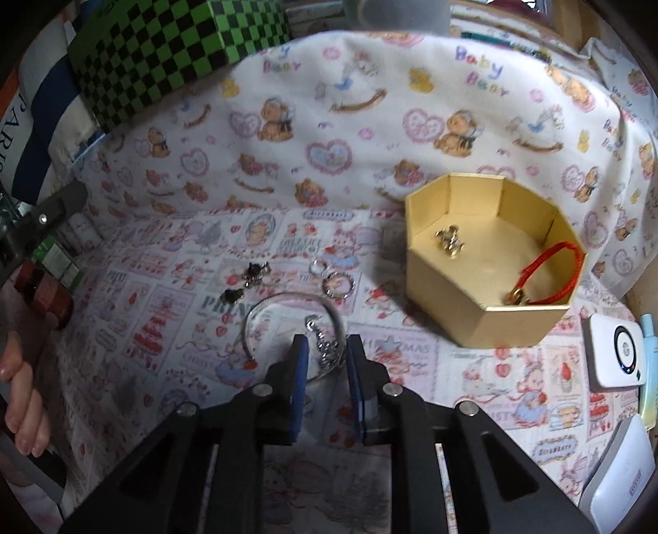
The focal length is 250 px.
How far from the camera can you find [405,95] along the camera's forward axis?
12.5cm

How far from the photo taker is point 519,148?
122 mm

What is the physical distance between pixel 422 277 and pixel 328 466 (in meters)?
0.107

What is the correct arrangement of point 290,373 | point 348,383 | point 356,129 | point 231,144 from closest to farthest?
point 290,373 < point 348,383 < point 356,129 < point 231,144

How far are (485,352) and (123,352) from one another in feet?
0.863

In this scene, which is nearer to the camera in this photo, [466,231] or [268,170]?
[466,231]

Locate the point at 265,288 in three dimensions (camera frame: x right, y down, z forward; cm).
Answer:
(-4.3, 0.8, 17.5)

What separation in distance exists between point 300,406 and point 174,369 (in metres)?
0.119

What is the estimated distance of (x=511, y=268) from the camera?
0.459 ft

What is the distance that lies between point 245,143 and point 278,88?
59 mm

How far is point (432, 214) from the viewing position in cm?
17.6

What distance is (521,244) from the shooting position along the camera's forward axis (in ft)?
0.493

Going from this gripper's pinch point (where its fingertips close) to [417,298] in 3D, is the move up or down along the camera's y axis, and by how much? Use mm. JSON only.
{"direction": "up", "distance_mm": 24}

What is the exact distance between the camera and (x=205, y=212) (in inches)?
9.77

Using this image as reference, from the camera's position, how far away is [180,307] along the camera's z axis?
0.176 m

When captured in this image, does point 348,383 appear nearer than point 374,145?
Yes

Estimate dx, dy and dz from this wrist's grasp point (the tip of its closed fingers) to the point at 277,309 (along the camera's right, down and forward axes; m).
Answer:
(-0.033, -0.015, 0.032)

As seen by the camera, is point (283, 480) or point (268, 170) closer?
point (283, 480)

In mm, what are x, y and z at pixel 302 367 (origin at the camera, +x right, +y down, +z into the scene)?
(-10, 36, 95)

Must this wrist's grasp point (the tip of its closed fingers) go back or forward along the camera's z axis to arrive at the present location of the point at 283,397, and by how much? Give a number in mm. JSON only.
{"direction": "back", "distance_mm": 53}

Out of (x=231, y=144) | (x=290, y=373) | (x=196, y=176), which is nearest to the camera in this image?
(x=290, y=373)

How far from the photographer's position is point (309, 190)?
208mm

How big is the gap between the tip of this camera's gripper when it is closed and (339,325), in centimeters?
2.1

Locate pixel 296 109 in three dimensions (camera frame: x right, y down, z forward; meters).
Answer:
(-0.022, -0.119, 0.149)

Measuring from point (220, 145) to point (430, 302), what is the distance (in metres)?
0.204

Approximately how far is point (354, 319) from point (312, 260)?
0.189 ft

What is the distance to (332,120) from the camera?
6.00 inches
